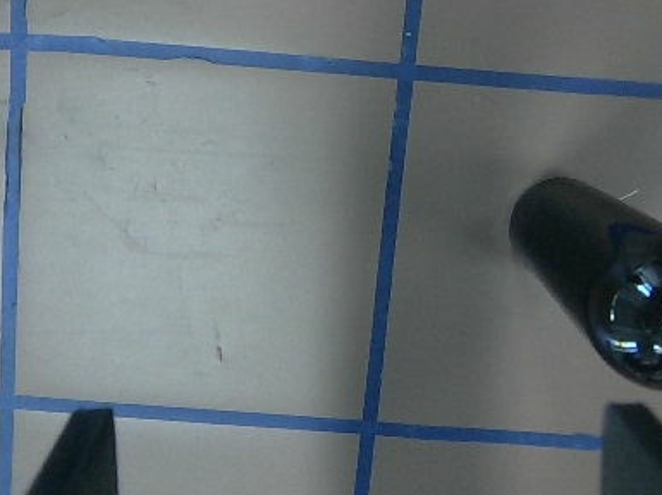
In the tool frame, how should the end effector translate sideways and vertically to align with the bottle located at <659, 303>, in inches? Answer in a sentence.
In the gripper frame, pointing the fingers straight at the bottle located at <659, 303> calls for a shift of 5.8 in to the right and 1.3 in down.

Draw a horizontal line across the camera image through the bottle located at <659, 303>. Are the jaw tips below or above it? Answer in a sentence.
The jaw tips appear below the bottle located at <659, 303> in the camera image.

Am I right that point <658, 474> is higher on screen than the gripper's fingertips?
No.

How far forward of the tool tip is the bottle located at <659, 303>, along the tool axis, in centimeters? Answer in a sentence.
The approach-axis offset between the TCP and the bottle located at <659, 303> is 18.2 cm.

